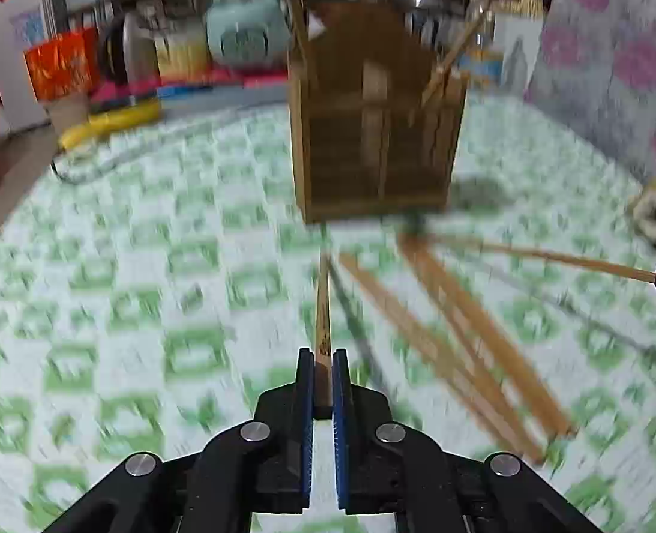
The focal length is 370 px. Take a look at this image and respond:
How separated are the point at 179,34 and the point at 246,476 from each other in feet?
3.383

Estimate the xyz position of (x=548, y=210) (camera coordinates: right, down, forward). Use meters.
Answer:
(0.254, -0.064, 0.368)

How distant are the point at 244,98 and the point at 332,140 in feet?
1.723

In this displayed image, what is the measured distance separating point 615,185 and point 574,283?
31.5 cm

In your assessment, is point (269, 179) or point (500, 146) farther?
point (500, 146)

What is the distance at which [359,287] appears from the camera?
0.272 meters

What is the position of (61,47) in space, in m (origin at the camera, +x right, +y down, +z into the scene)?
(-1.340, -1.109, 1.252)

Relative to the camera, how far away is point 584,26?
20.26 inches

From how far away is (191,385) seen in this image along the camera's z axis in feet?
0.659

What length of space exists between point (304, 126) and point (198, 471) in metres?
0.259

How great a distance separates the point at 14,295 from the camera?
0.246 meters

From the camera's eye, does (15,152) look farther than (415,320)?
Yes

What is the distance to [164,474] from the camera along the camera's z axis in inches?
2.37

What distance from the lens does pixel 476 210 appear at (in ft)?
1.180

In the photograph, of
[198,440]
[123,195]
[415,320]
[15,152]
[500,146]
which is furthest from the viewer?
[15,152]

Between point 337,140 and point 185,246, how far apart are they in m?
0.157

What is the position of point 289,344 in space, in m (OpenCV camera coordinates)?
(-0.024, 0.049, 0.230)

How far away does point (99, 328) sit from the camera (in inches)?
9.00

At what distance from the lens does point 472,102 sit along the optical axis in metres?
0.679

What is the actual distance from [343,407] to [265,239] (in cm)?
24.3

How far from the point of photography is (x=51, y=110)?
141.0 cm

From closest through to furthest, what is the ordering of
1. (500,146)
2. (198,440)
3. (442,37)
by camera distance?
(198,440) → (500,146) → (442,37)
